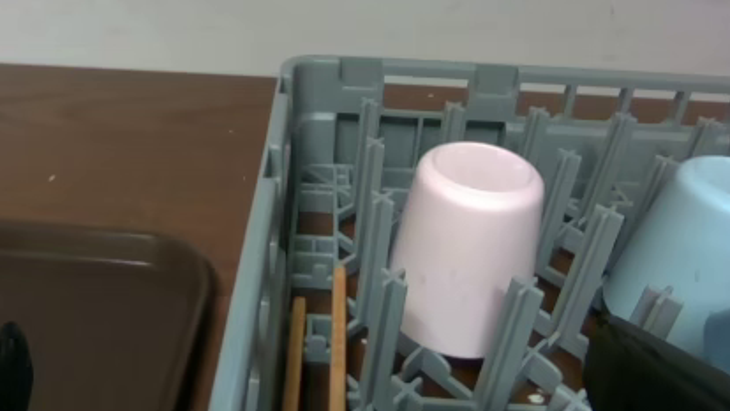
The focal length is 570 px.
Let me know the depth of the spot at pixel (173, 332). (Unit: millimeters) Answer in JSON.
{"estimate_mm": 304}
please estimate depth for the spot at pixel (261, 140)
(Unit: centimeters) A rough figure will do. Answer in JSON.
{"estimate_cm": 49}
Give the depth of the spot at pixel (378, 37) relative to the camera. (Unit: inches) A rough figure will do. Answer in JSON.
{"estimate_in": 23}
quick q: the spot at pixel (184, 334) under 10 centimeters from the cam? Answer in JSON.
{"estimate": false}
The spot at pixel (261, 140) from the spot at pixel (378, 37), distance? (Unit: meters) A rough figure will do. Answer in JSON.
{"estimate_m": 0.17}
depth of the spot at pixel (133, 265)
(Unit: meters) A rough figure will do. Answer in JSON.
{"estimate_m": 0.34}
